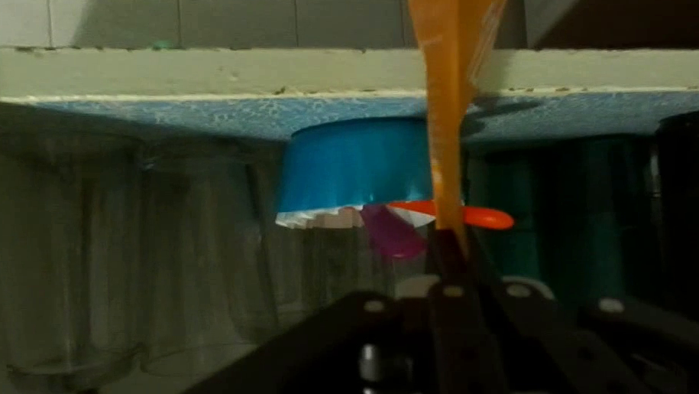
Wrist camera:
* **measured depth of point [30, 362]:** 11.6 inches
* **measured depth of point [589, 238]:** 18.7 inches
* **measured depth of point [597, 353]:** 3.8 inches
